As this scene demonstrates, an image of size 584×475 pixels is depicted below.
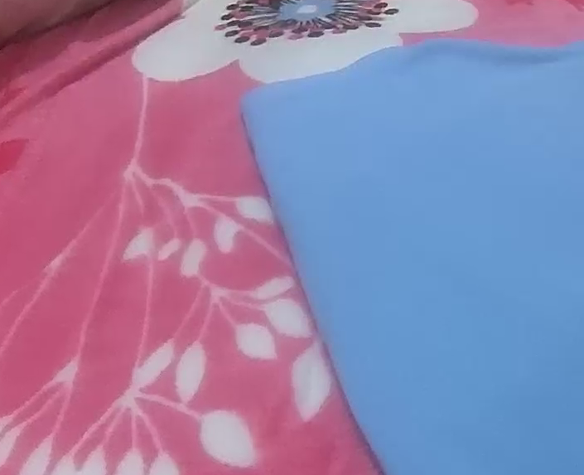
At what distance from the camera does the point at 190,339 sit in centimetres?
20.5

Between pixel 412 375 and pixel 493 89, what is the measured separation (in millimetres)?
175

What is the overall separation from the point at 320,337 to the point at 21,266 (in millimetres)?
145

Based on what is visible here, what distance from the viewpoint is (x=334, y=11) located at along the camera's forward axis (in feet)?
1.424

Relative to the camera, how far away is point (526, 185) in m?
0.229

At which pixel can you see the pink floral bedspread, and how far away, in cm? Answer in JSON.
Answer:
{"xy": [40, 298], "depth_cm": 23.7}

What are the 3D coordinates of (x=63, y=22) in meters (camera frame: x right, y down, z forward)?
(-0.199, -0.188, 0.480)

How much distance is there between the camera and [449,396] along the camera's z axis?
0.164 m

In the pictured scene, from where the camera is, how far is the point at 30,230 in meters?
0.277

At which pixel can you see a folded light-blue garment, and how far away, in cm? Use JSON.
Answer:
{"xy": [562, 265], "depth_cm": 19.4}

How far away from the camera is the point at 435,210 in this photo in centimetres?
22.5

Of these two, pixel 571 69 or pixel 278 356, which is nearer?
pixel 278 356

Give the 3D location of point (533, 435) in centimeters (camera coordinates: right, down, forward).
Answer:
(6.4, 5.2, 15.0)

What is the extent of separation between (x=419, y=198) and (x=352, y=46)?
0.604 feet

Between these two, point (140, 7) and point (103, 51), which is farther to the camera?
point (140, 7)

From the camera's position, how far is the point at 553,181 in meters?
0.229

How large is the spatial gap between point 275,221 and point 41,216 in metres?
0.122

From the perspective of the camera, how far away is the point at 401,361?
177 millimetres

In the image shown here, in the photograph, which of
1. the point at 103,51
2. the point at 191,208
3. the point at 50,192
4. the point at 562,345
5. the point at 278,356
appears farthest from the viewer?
the point at 103,51
